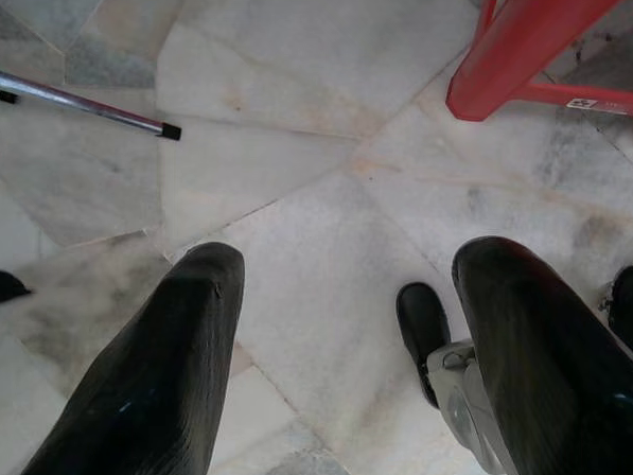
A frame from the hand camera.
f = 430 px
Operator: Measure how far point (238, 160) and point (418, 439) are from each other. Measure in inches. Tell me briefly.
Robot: 20.4 inches or so.
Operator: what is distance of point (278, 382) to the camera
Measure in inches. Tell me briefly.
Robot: 27.1 inches.
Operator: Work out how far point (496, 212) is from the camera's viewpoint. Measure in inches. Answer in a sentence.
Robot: Point (496, 212) sits about 25.7 inches away.
